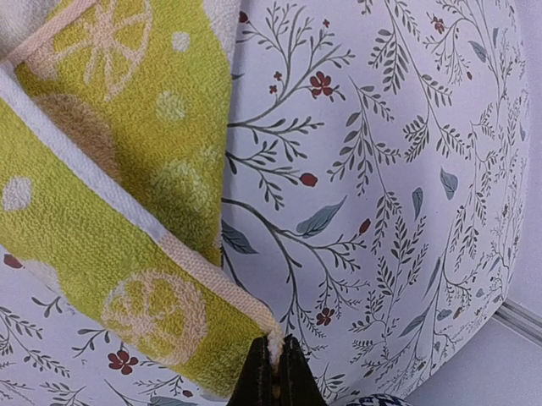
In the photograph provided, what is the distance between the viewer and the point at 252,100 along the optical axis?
0.12 meters

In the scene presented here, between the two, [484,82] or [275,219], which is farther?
[484,82]

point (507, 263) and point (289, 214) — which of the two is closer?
point (289, 214)

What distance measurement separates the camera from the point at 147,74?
0.09 meters

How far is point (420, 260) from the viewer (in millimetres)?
199

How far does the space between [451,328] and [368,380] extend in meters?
0.13

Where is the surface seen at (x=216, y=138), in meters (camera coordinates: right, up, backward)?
(-0.021, 0.024, -0.107)

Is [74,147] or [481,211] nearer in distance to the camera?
[74,147]

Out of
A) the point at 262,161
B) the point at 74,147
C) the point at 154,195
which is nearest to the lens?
the point at 74,147

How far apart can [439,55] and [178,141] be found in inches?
6.94

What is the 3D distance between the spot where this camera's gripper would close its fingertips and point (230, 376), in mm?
23

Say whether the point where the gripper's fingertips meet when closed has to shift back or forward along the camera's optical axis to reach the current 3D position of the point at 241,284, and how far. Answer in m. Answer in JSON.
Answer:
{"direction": "forward", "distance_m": 0.050}

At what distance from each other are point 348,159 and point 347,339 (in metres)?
0.13

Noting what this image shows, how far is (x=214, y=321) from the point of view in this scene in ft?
0.31

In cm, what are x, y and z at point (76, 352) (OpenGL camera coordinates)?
(-10.6, -8.2, -11.7)

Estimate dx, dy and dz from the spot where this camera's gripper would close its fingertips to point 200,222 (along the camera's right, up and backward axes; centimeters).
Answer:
(-2.9, 4.4, -1.6)

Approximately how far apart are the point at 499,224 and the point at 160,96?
0.34 meters

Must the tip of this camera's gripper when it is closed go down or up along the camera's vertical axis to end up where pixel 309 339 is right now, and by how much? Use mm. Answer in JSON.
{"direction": "down", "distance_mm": 39}

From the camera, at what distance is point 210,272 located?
93mm

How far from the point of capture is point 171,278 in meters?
0.09

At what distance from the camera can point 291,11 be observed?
0.12 meters

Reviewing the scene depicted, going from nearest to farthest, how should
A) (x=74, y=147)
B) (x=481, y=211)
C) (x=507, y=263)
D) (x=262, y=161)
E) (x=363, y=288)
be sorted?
(x=74, y=147) → (x=262, y=161) → (x=363, y=288) → (x=481, y=211) → (x=507, y=263)

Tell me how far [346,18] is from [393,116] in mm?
62

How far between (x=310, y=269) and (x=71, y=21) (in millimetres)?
164

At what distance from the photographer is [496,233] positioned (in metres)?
0.25

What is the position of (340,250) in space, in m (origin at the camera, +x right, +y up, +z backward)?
(0.039, -0.029, -0.162)

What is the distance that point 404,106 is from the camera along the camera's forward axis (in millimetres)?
155
